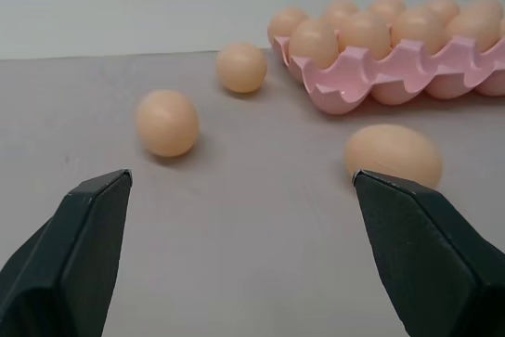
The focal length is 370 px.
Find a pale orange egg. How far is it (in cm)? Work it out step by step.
Location: (419, 24)
Edge pixels: (393, 23), (447, 34)
Size in the image = √((447 - 393)² + (34 - 23)²) = 55 px
Actual size ≈ 4.2 cm
Distance = focal length · actual size / size in the image = 370 · 4.2 / 55 = 28.3 cm
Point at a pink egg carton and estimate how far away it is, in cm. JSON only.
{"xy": [447, 74], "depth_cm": 25.2}
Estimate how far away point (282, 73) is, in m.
0.324
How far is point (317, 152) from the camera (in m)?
0.233
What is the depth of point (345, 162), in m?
0.205
